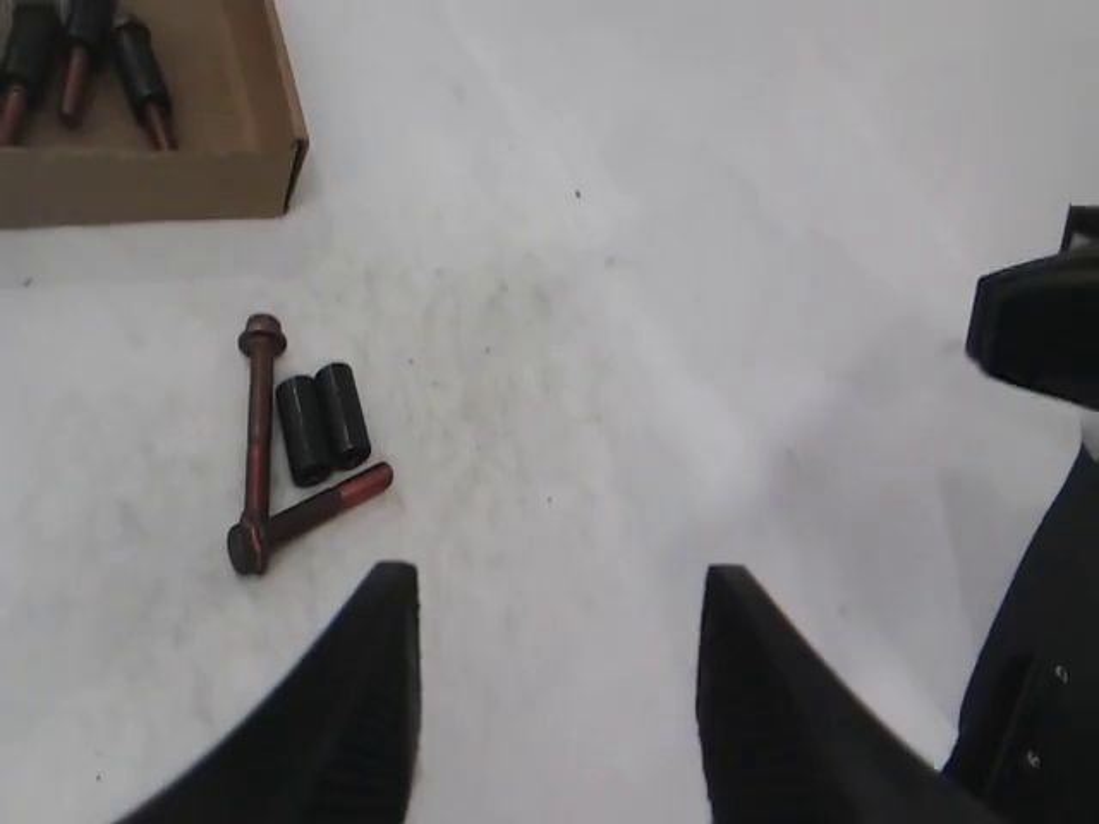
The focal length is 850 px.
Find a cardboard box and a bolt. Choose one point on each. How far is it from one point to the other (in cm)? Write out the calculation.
Cardboard box: at (234, 167), depth ≈ 31.7 cm
Bolt: at (253, 541), depth ≈ 28.3 cm
Difference across the image ≈ 13.4 cm
Depth difference = 31.7 - 28.3 = 3.4 cm
Total distance = sqrt(difference across the image^2 + depth difference^2) = sqrt(13.4^2 + 3.4^2) = 13.8 cm
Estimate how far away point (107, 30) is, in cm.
34.2
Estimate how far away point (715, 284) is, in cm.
43.7
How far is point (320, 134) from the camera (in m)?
0.38
